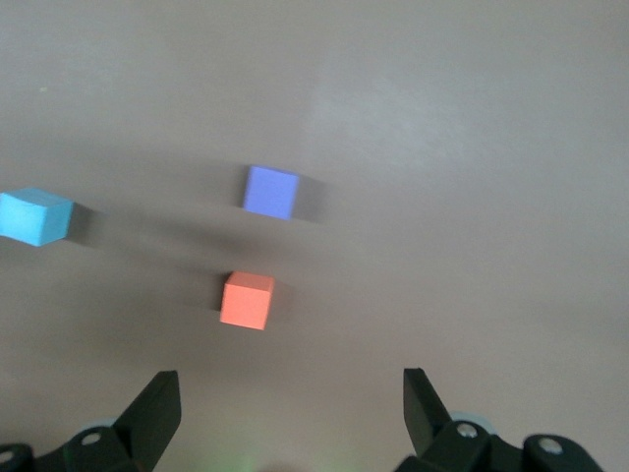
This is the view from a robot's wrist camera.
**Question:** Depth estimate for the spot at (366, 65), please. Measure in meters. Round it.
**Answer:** 0.52 m

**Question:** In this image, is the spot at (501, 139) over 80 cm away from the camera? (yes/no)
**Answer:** No

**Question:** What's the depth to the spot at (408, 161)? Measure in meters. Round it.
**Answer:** 0.55 m

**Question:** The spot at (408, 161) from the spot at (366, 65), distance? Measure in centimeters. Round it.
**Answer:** 14 cm

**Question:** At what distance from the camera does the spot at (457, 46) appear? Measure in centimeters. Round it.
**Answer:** 51 cm

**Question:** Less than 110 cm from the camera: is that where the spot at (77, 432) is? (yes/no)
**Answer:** Yes

